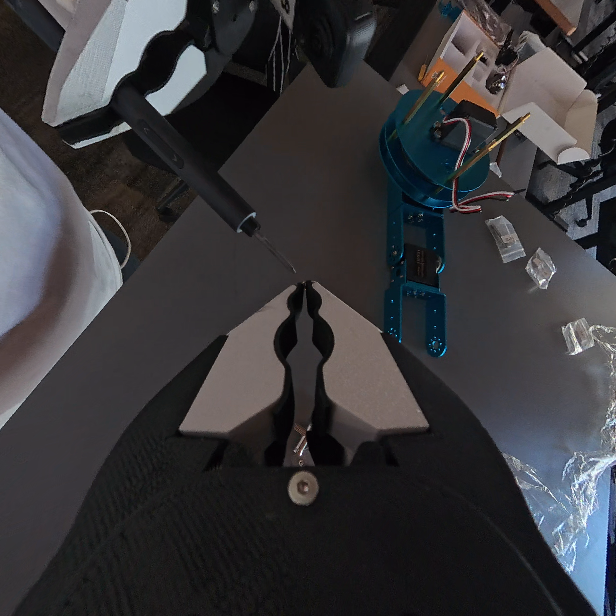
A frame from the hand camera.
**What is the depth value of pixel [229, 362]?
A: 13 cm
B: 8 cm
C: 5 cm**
B

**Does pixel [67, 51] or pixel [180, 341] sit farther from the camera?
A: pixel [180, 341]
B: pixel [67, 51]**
A

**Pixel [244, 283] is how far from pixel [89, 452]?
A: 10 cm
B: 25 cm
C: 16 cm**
C

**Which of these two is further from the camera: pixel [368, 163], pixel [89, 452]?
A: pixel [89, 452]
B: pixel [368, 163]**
B

